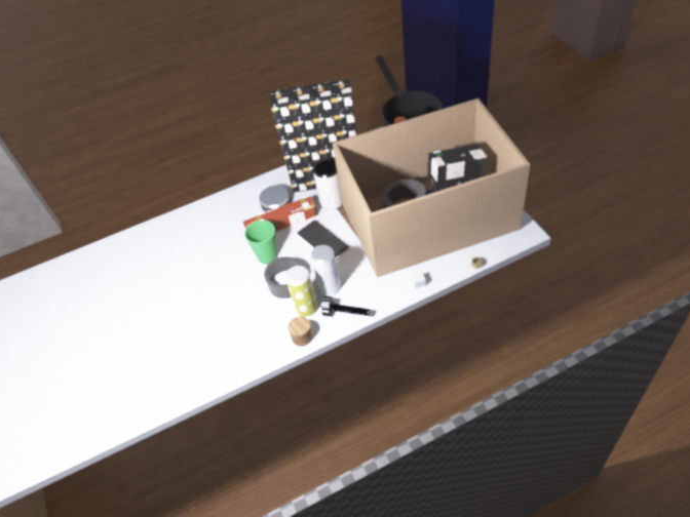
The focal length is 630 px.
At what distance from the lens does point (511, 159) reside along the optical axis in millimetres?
1449

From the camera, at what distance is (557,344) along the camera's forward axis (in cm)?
215.1

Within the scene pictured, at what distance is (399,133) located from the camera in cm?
153.8

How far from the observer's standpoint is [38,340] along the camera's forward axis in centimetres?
151.5

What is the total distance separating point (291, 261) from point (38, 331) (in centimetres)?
63.1

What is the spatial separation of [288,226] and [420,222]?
0.398 m

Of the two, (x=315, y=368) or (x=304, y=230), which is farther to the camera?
(x=315, y=368)

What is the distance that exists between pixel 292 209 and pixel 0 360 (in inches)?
30.55

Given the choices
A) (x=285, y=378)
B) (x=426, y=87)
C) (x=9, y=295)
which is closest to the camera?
(x=9, y=295)

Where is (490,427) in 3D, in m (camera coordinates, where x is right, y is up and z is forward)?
(0.261, -0.304, 1.124)

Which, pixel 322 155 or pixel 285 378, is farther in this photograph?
pixel 285 378

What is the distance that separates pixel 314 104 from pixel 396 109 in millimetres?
395

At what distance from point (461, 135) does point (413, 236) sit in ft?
1.137

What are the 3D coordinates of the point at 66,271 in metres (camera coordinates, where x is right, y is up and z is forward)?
(-0.721, -0.033, 1.642)

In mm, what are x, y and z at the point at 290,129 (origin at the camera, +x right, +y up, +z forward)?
(-136, 319, 1559)

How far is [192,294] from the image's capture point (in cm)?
154.6

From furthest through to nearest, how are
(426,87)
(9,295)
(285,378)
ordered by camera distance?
1. (426,87)
2. (285,378)
3. (9,295)

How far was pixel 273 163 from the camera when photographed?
9.499 feet

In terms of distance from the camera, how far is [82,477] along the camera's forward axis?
2054mm

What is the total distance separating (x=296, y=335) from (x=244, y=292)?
0.221 meters

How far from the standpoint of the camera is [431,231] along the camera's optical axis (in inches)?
56.89

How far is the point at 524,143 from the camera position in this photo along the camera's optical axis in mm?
2791
